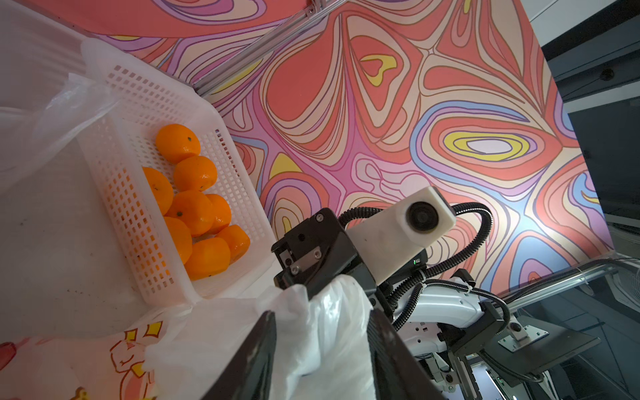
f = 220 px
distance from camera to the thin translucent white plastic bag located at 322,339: 11.3 cm
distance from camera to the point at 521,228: 68.6 cm
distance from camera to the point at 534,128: 64.7 cm
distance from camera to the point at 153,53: 54.8 cm
